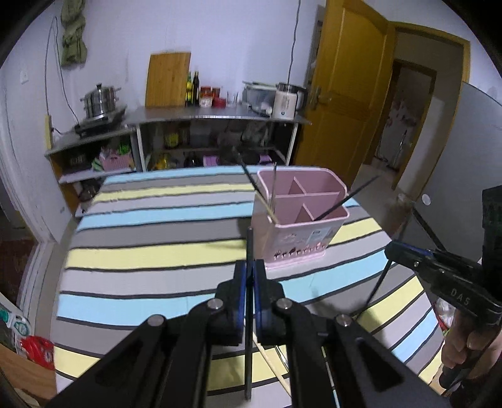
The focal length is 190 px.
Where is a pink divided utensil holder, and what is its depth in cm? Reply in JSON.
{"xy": [304, 191], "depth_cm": 30.6}
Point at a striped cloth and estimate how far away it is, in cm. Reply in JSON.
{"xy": [156, 243], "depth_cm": 32.5}
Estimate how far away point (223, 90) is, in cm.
125.6
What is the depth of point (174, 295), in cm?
26.1
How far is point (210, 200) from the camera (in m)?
0.436
